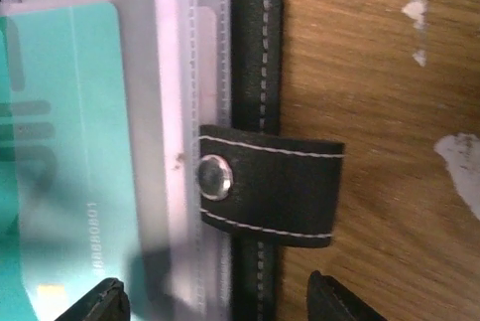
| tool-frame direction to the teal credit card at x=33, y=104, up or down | up |
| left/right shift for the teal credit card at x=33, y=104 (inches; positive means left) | 1.8 |
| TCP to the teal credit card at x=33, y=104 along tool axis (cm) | 2.2 |
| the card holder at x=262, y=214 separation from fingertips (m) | 0.030 |
